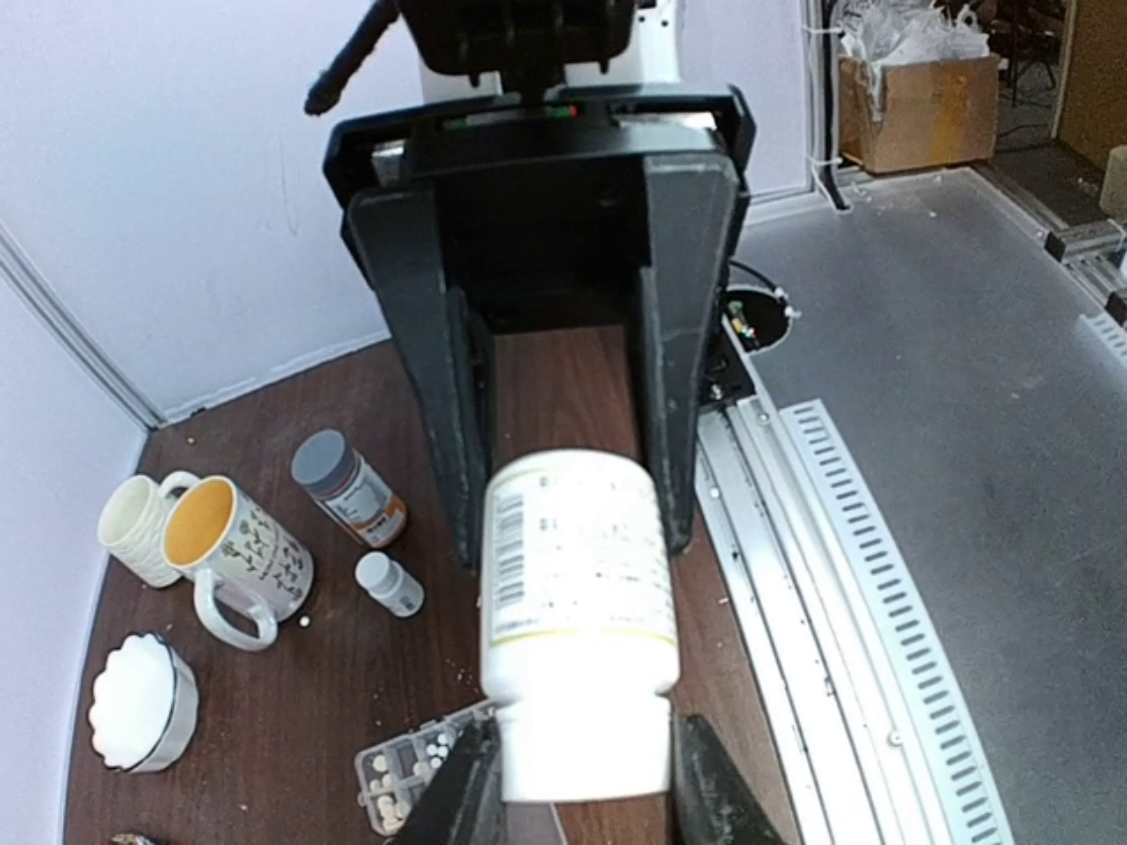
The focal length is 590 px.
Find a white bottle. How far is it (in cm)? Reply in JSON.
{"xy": [581, 661], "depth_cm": 8.3}
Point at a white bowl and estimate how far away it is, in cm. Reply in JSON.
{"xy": [147, 696], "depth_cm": 43.1}
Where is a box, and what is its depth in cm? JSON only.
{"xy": [937, 122], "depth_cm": 60.3}
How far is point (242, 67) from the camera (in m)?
0.463
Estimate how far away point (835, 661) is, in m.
0.350
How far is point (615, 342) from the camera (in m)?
0.584
